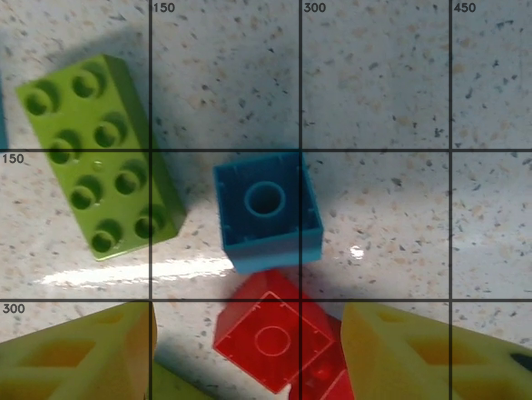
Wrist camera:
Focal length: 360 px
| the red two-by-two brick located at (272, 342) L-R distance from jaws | 0.4 inches to the right |
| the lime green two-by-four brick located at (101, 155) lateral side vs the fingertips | Left |
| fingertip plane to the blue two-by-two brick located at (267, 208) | 1.5 inches |
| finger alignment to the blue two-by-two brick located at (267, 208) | 0.3 inches to the right / 0.4 inches up |
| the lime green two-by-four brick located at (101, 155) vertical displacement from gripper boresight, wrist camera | 1.2 inches up |
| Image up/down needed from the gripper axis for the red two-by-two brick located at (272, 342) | Down |
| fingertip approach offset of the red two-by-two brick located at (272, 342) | 0.8 inches |
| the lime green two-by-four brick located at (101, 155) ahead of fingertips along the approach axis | 1.5 inches |
